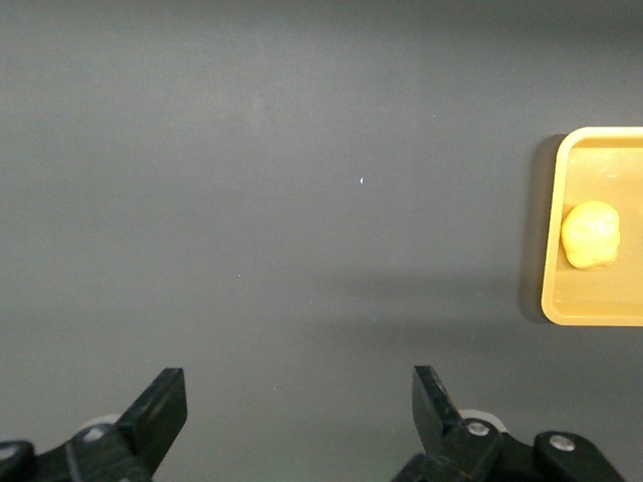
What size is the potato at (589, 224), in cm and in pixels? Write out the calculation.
Physical span ~ 8.5 cm
Opposite edges: (588, 201), (592, 267)
Span in the image = sqrt((592 - 588)**2 + (267 - 201)**2) = 66 px
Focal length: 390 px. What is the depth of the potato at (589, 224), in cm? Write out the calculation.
Distance from the camera = focal length * physical span / span in the image = 390 * 8.5 / 66 = 50.2 cm
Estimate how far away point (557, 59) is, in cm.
49.8
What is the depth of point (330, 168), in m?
0.53
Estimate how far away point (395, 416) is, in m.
0.59
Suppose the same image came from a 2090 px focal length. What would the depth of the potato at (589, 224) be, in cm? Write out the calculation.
Distance from the camera = focal length * physical span / span in the image = 2090 * 8.5 / 66 = 269.2 cm
